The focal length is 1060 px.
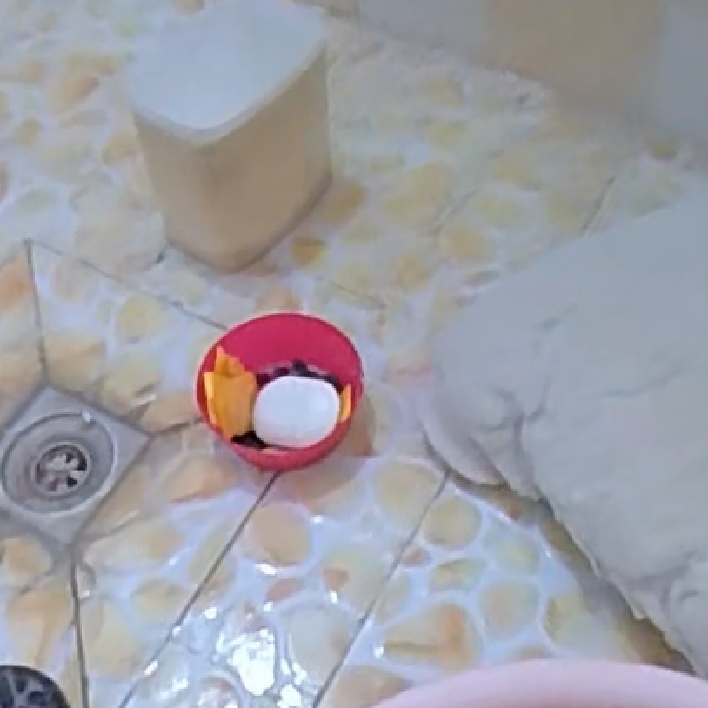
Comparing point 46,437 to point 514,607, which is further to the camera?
point 46,437

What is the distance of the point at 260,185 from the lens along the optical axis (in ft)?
2.686

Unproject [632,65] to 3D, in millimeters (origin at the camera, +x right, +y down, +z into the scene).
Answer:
(244, -252, 904)

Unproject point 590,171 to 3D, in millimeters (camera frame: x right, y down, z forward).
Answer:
(206, -159, 908)

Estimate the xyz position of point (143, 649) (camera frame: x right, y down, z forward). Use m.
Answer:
(-0.133, 0.186, 0.693)

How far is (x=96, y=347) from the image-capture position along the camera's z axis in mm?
835

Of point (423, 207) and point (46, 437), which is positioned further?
point (423, 207)

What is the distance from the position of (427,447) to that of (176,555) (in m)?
0.187

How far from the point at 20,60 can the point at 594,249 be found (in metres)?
0.580

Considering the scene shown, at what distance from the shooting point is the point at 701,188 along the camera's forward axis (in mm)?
846

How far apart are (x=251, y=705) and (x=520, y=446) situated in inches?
9.29

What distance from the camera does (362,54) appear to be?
0.998m

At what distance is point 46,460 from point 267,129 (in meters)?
0.292

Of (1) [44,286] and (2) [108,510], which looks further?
(1) [44,286]

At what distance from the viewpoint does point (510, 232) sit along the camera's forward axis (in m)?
0.875

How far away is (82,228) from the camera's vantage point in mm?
864

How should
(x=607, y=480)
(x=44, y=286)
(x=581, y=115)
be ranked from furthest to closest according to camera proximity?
(x=581, y=115)
(x=44, y=286)
(x=607, y=480)

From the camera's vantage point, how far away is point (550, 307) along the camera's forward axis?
2.430 feet

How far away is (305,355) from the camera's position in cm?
77.7

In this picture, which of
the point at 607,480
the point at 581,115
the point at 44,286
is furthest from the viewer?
the point at 581,115

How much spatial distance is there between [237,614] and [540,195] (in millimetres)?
429

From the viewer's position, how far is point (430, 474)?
755 mm

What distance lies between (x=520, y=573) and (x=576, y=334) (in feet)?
0.537
